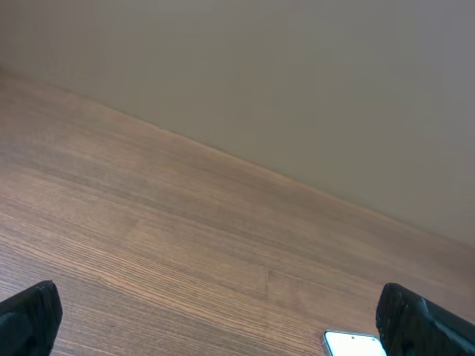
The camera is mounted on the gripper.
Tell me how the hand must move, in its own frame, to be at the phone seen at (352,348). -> 13 centimetres to the right, 22 centimetres down and 15 centimetres forward
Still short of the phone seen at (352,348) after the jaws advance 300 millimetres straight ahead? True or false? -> false
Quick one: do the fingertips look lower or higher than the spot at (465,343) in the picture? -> higher
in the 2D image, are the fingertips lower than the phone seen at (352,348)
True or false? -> false
